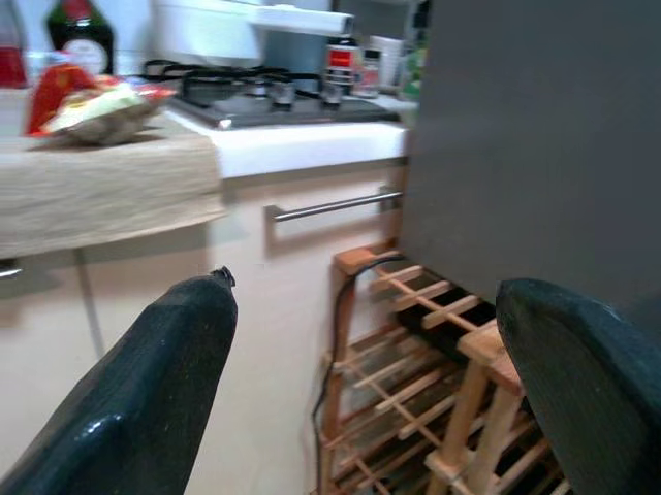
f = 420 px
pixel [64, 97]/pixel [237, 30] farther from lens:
pixel [237, 30]
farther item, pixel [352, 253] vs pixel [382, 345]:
pixel [382, 345]
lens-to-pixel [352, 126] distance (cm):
52.8
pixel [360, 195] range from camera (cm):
55.5
